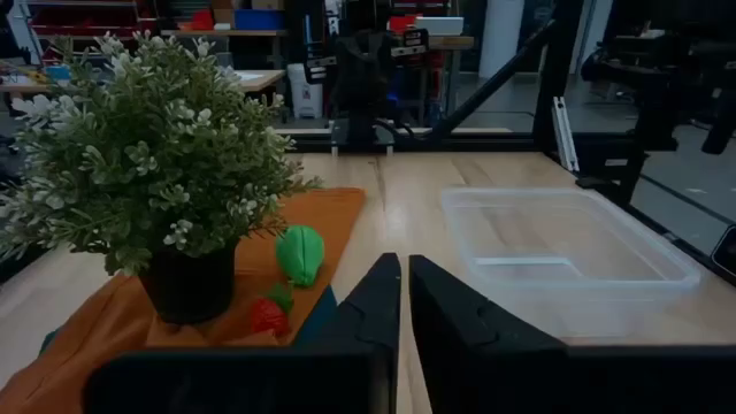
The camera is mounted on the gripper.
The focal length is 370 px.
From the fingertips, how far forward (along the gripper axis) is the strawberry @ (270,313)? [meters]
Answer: roughly 0.153 meters
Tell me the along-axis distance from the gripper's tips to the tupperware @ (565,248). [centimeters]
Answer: roughly 29.3 centimeters
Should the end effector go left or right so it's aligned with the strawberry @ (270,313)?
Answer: left
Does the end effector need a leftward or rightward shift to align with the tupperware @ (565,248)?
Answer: right
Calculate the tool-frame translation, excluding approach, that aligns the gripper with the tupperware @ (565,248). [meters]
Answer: right: 0.215 meters, down: 0.133 meters
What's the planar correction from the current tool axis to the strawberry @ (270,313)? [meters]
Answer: left: 0.090 meters, down: 0.122 meters
